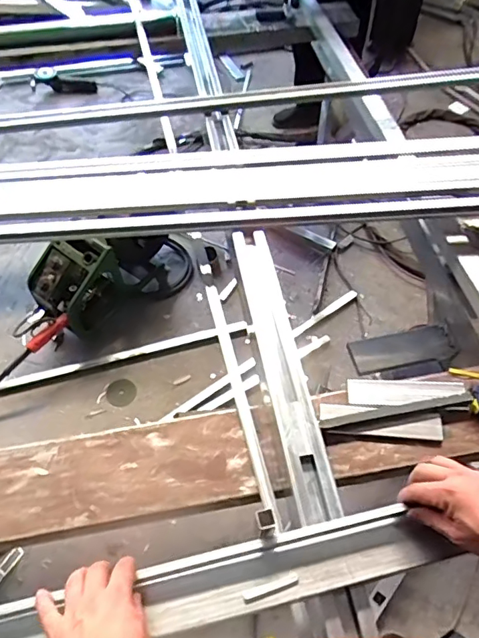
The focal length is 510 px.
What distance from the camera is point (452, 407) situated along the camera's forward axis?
0.833 metres

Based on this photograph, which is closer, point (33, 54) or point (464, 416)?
point (464, 416)

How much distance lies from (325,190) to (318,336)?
2.147 ft

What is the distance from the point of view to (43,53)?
1.640 meters

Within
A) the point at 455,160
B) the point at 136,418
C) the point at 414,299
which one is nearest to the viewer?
the point at 455,160

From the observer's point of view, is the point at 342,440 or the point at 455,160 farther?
the point at 455,160

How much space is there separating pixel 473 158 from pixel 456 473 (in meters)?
0.751

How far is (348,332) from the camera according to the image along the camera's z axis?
1731mm

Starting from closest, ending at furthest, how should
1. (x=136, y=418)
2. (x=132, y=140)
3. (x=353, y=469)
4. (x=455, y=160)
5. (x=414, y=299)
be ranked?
(x=353, y=469) → (x=455, y=160) → (x=136, y=418) → (x=414, y=299) → (x=132, y=140)

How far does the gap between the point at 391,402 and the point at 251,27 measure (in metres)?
1.487

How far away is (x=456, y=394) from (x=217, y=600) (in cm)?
49.7

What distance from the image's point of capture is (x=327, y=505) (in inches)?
26.93

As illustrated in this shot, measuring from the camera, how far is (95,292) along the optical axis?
5.364ft

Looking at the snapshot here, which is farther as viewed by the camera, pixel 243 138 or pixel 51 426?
pixel 243 138

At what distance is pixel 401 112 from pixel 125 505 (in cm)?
206.8

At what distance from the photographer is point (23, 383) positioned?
1.628 meters

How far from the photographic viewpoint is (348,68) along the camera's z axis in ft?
4.929

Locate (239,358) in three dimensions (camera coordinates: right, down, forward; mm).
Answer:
(-1, 71, 920)

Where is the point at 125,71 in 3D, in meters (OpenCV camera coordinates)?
(-0.586, -1.272, 2.616)

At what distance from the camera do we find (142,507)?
77.3cm

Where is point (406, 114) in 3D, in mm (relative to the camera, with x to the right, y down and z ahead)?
(731, -895, 2232)

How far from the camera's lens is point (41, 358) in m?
1.694

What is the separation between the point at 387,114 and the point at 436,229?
1.499ft
